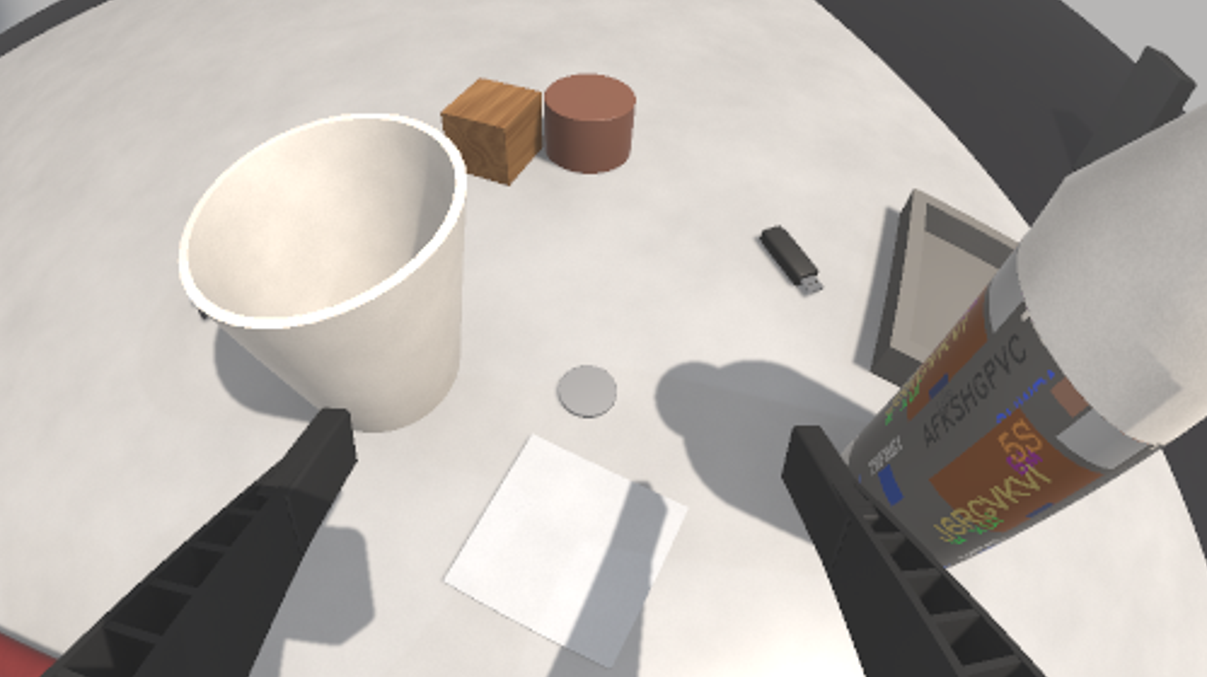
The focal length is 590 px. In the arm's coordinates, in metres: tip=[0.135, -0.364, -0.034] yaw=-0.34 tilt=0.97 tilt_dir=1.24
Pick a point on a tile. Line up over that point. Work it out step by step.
Tile: pixel (569, 550)
Going straight down, the gripper lands at: (567, 529)
Offset right in the picture ≈ 0.000 m
Offset up in the picture ≈ -0.006 m
Picture right, in the arm's axes = (cos(yaw), sin(yaw)) = (cos(-0.34), sin(-0.34)) = (0.943, -0.333)
Picture up, in the arm's axes = (-sin(yaw), cos(yaw)) = (0.333, 0.943)
Move = offset right × picture right + offset up × picture up = 0.000 × (0.943, -0.333) + (-0.006) × (0.333, 0.943) = (-0.002, -0.006) m
Target = tip + move = (0.135, -0.364) + (-0.002, -0.006) = (0.133, -0.370) m
Distance to move = √((-0.002)² + (-0.006)²) = 0.006 m
Lined up already (within 0.02 m)? 0.006 < 0.02, so yes
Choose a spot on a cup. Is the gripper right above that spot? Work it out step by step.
Cup: pixel (327, 250)
Going straight down, the gripper lands at: (567, 529)
Offset right in the picture ≈ -0.089 m
Offset up in the picture ≈ 0.085 m
Picture right, in the arm's axes = (cos(yaw), sin(yaw)) = (cos(-0.34), sin(-0.34)) = (0.943, -0.333)
Picture up, in the arm's axes = (-sin(yaw), cos(yaw)) = (0.333, 0.943)
Move = offset right × picture right + offset up × picture up = -0.089 × (0.943, -0.333) + 0.085 × (0.333, 0.943) = (-0.056, 0.110) m
Target = tip + move = (0.135, -0.364) + (-0.056, 0.110) = (0.079, -0.254) m
Distance to move = √((-0.056)² + 0.110²) = 0.123 m
Lined up (within 0.02 m)? 0.123 ≥ 0.02, so no
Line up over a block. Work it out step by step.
Block: pixel (494, 129)
Going straight down, the gripper lands at: (567, 529)
Offset right in the picture ≈ -0.038 m
Offset up in the picture ≈ 0.159 m
Picture right, in the arm's axes = (cos(yaw), sin(yaw)) = (cos(-0.34), sin(-0.34)) = (0.943, -0.333)
Picture up, in the arm's axes = (-sin(yaw), cos(yaw)) = (0.333, 0.943)
Move = offset right × picture right + offset up × picture up = -0.038 × (0.943, -0.333) + 0.159 × (0.333, 0.943) = (0.017, 0.163) m
Target = tip + move = (0.135, -0.364) + (0.017, 0.163) = (0.152, -0.201) m
Distance to move = √(0.017² + 0.163²) = 0.164 m
Lined up already (within 0.02 m)? 0.164 ≥ 0.02, so no
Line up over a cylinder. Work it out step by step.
Cylinder: pixel (588, 122)
Going straight down, the gripper lands at: (567, 529)
Offset right in the picture ≈ 0.002 m
Offset up in the picture ≈ 0.168 m
Picture right, in the arm's axes = (cos(yaw), sin(yaw)) = (cos(-0.34), sin(-0.34)) = (0.943, -0.333)
Picture up, in the arm's axes = (-sin(yaw), cos(yaw)) = (0.333, 0.943)
Move = offset right × picture right + offset up × picture up = 0.002 × (0.943, -0.333) + 0.168 × (0.333, 0.943) = (0.058, 0.158) m
Target = tip + move = (0.135, -0.364) + (0.058, 0.158) = (0.193, -0.206) m
Distance to move = √(0.058² + 0.158²) = 0.168 m
Lined up already (within 0.02 m)? 0.168 ≥ 0.02, so no
